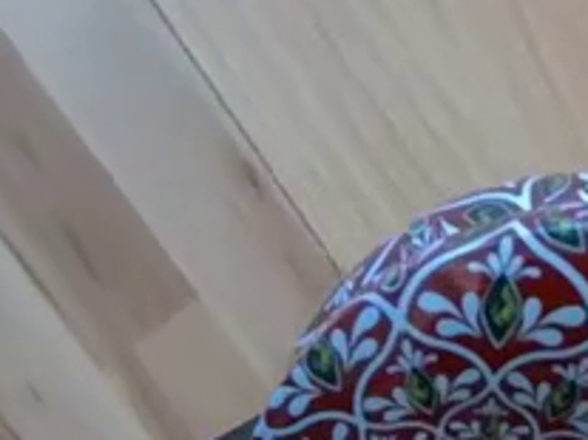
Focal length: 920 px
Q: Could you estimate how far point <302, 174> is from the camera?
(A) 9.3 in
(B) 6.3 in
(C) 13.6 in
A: (C) 13.6 in
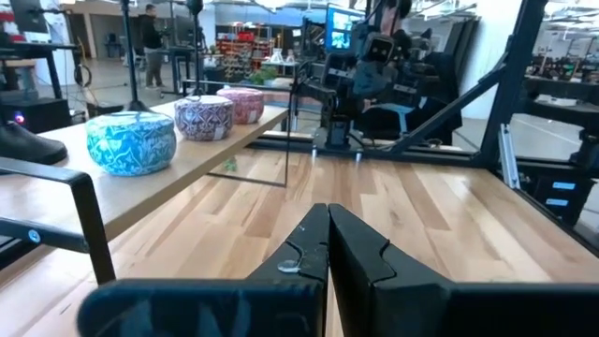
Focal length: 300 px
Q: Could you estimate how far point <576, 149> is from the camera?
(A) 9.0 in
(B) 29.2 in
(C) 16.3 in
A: (B) 29.2 in
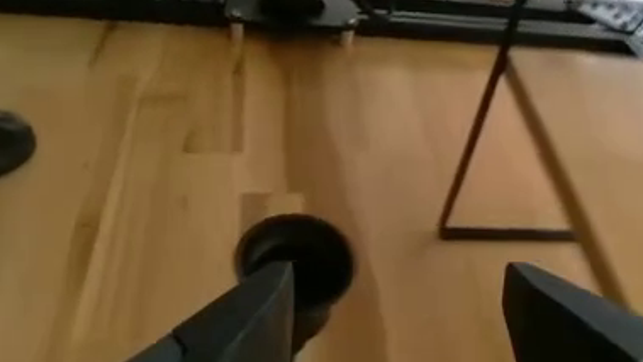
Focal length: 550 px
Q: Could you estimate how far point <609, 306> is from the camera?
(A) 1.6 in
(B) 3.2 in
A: (B) 3.2 in
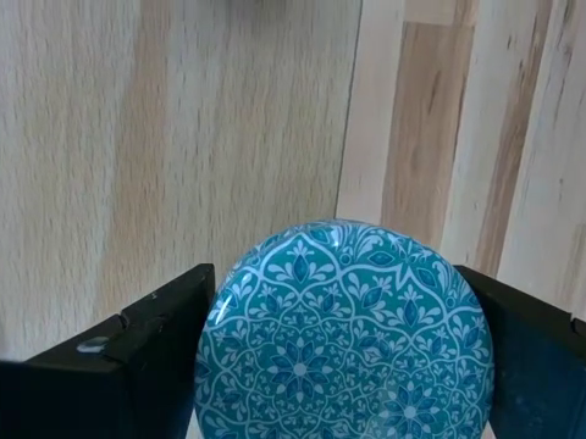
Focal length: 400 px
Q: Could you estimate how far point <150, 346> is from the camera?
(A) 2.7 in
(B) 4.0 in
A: (A) 2.7 in
